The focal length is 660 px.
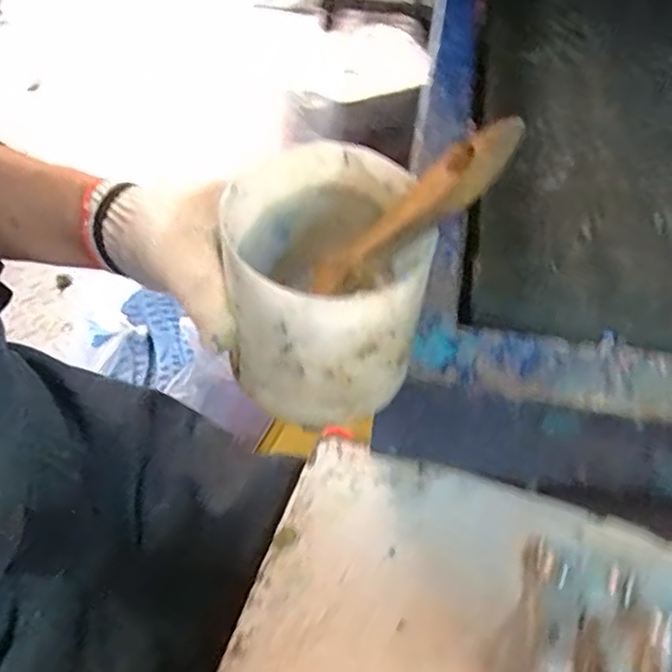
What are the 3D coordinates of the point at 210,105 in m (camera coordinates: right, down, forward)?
(-0.419, -0.768, 2.212)

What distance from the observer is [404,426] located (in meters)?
0.43

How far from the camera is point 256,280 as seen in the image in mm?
248

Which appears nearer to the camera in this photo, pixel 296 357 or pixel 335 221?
pixel 296 357

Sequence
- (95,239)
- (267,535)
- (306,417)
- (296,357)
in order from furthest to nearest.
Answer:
1. (267,535)
2. (95,239)
3. (306,417)
4. (296,357)

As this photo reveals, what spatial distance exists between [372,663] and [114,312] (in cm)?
76.8

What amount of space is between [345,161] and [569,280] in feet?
0.71

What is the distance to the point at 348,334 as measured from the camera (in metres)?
0.26

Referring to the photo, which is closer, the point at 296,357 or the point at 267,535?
the point at 296,357

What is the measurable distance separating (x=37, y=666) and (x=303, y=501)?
181 millimetres

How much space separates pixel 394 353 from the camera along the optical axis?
28.9 centimetres

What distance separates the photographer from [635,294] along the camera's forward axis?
44.2 centimetres

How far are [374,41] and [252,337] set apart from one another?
67.82 inches

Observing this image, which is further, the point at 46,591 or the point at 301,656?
the point at 301,656

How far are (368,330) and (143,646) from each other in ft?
0.84

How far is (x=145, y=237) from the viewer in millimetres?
312

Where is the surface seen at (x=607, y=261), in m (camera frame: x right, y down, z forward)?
(0.189, -0.052, 0.460)

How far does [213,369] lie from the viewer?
1006 mm

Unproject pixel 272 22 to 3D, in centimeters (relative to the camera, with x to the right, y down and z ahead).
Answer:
(-19.3, -95.0, 201.1)

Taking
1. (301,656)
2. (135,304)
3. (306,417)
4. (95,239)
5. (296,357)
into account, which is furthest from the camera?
(135,304)

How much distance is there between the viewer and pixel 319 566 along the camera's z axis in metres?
0.43

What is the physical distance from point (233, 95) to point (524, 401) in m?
2.01

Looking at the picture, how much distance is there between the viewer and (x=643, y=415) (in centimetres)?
37.1
